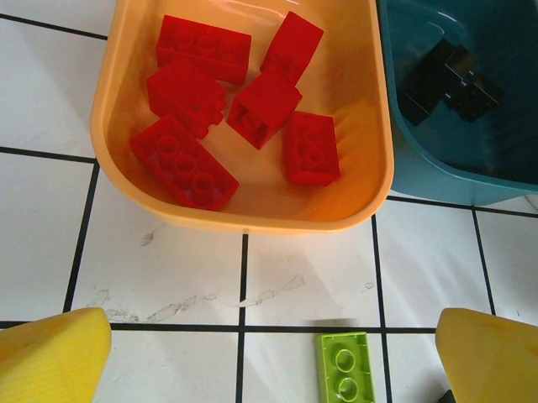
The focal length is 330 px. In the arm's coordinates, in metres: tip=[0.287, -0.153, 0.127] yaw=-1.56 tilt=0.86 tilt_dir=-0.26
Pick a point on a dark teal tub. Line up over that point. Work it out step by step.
Dark teal tub: at (488, 144)
Spot straight below the gripper: (212, 326)
Gap right in the image ≈ 0.245 m
Gap up in the image ≈ 0.158 m
Image right, in the arm's axes = (cos(yaw), sin(yaw)) = (cos(-1.56), sin(-1.56)) = (0.011, -1.000)
Image up, in the arm's axes = (-sin(yaw), cos(yaw)) = (1.000, 0.011)
Move = gap right · image right + gap up · image up = 0.245 · (0.011, -1.000) + 0.158 · (1.000, 0.011) = (0.161, -0.243) m
New position = tip + move = (0.287, -0.153) + (0.161, -0.243) = (0.448, -0.396) m
Distance to move = √(0.161² + (-0.243)²) = 0.291 m
Lined up before the move (within 0.02 m)? 0.291 ≥ 0.02, so no
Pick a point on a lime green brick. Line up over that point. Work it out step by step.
Lime green brick: at (345, 374)
Spot straight below the gripper: (212, 326)
Gap right in the image ≈ 0.083 m
Gap up in the image ≈ -0.029 m
Image right, in the arm's axes = (cos(yaw), sin(yaw)) = (cos(-1.56), sin(-1.56)) = (0.011, -1.000)
Image up, in the arm's axes = (-sin(yaw), cos(yaw)) = (1.000, 0.011)
Move = gap right · image right + gap up · image up = 0.083 · (0.011, -1.000) + (-0.029) · (1.000, 0.011) = (-0.028, -0.083) m
New position = tip + move = (0.287, -0.153) + (-0.028, -0.083) = (0.259, -0.236) m
Distance to move = √((-0.028)² + (-0.083)²) = 0.088 m
Lined up before the move (within 0.02 m)? 0.088 ≥ 0.02, so no
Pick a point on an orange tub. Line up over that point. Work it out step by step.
Orange tub: at (340, 86)
Spot straight below the gripper: (212, 326)
Gap right in the image ≈ 0.085 m
Gap up in the image ≈ 0.175 m
Image right, in the arm's axes = (cos(yaw), sin(yaw)) = (cos(-1.56), sin(-1.56)) = (0.011, -1.000)
Image up, in the arm's axes = (-sin(yaw), cos(yaw)) = (1.000, 0.011)
Move = gap right · image right + gap up · image up = 0.085 · (0.011, -1.000) + 0.175 · (1.000, 0.011) = (0.176, -0.083) m
New position = tip + move = (0.287, -0.153) + (0.176, -0.083) = (0.463, -0.236) m
Distance to move = √(0.176² + (-0.083)²) = 0.195 m
Lined up before the move (within 0.02 m)? 0.195 ≥ 0.02, so no
